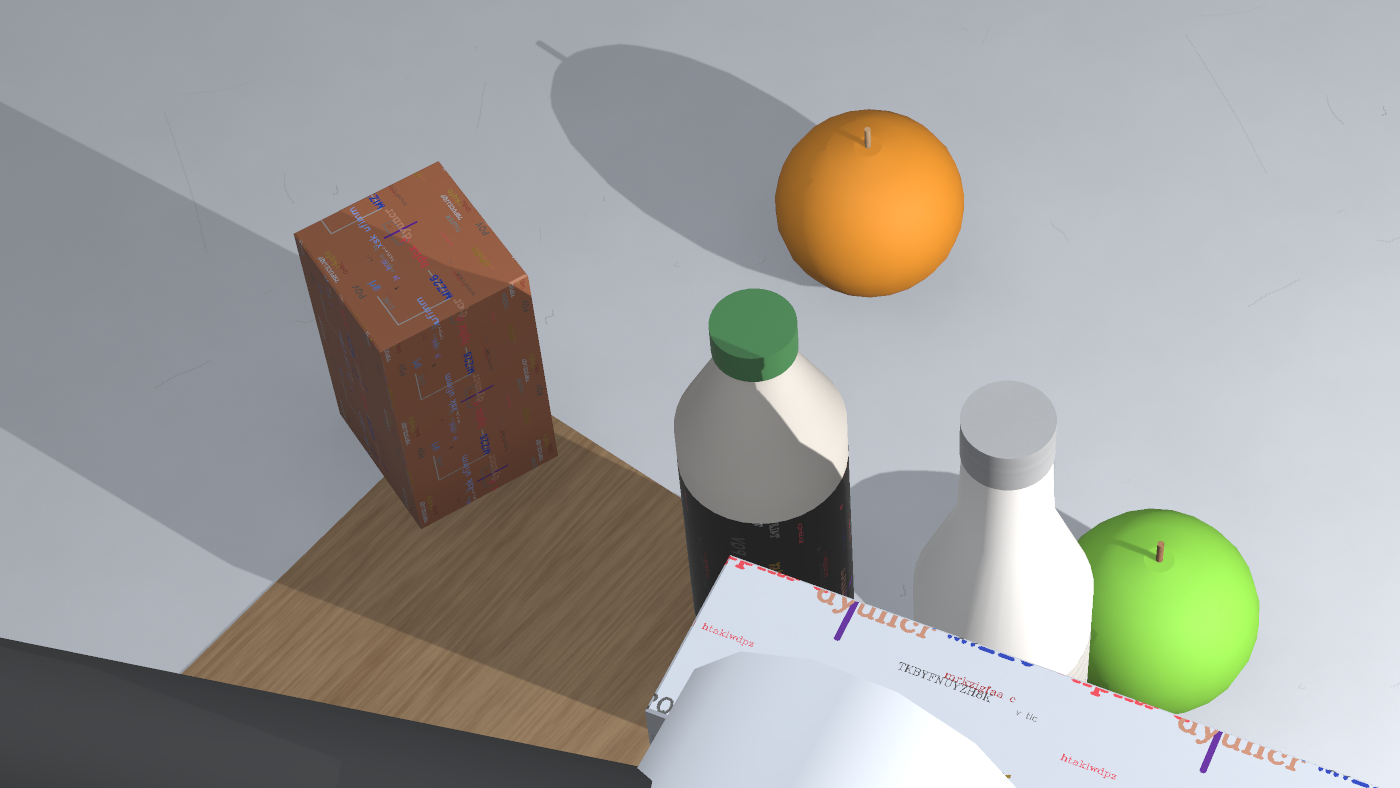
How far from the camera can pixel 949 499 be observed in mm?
1237

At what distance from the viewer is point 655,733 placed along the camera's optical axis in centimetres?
82.6

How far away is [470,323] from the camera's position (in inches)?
45.95

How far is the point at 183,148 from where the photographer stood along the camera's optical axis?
1371 millimetres

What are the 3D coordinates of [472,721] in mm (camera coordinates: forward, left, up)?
(1189, 86, -124)

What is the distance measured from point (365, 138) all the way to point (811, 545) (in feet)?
1.15

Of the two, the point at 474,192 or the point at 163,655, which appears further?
the point at 474,192

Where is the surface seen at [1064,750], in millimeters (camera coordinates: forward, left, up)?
(804, -93, -91)

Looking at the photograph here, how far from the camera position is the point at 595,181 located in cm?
134.6

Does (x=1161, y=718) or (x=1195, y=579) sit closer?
(x=1161, y=718)

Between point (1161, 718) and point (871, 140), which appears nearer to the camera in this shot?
point (1161, 718)

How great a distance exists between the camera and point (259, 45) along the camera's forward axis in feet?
4.61

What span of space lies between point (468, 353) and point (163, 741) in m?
0.49

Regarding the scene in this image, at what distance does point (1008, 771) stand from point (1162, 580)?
33.8 cm

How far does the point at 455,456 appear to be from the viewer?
4.004ft

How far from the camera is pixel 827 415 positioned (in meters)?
1.09

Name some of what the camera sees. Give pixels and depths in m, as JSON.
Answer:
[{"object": "bottle", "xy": [763, 453], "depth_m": 1.078}]

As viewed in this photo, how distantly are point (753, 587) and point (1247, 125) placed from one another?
57.4 cm
